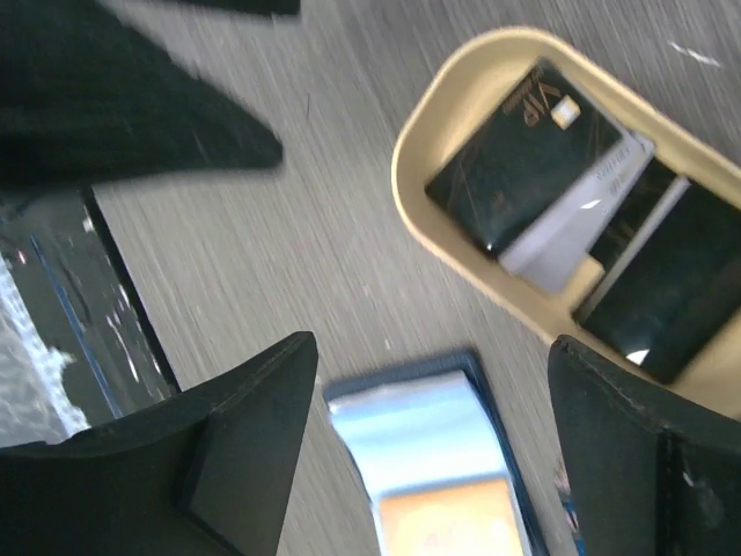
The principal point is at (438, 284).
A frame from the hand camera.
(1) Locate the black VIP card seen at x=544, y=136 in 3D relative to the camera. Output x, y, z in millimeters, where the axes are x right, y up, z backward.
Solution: 50, 69, -234
